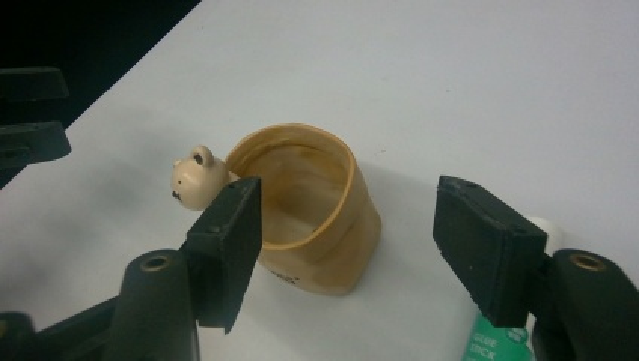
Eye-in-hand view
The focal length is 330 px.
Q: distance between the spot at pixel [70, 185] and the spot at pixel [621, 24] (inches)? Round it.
20 inches
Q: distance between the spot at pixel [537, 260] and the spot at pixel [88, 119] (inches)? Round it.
20 inches
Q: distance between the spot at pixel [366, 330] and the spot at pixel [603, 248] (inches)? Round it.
5 inches
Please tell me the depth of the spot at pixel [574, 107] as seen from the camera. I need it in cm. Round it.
21 centimetres
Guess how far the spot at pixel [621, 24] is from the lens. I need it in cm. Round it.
23 centimetres
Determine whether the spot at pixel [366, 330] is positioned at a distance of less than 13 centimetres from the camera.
no
